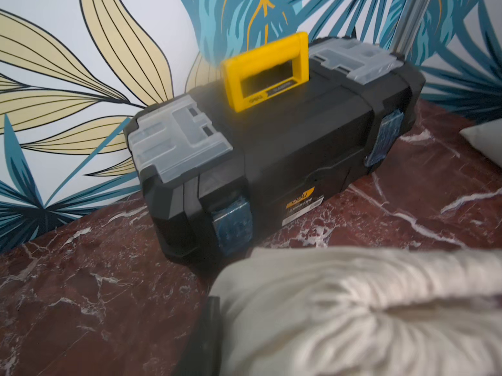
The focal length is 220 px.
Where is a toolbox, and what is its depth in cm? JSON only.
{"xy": [248, 149], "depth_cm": 23.6}
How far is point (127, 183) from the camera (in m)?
0.447
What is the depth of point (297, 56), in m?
0.296
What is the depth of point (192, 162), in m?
0.229
